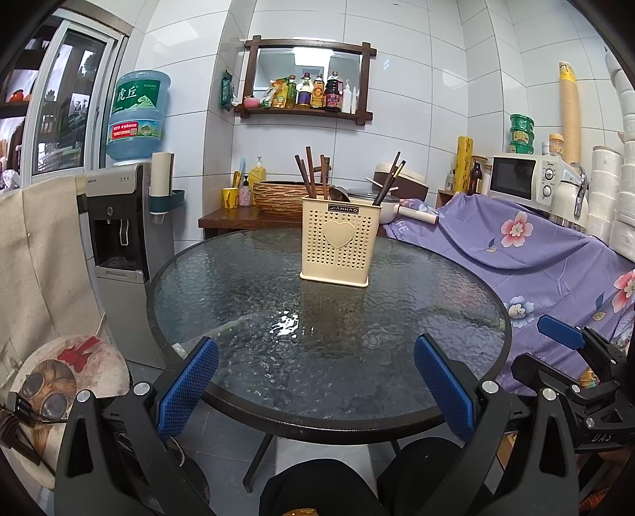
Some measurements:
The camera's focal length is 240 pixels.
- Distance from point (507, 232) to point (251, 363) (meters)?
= 1.019
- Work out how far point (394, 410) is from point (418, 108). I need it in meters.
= 1.586
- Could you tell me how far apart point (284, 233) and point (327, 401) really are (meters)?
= 0.646
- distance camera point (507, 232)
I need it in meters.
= 0.759
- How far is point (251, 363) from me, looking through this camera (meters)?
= 0.257
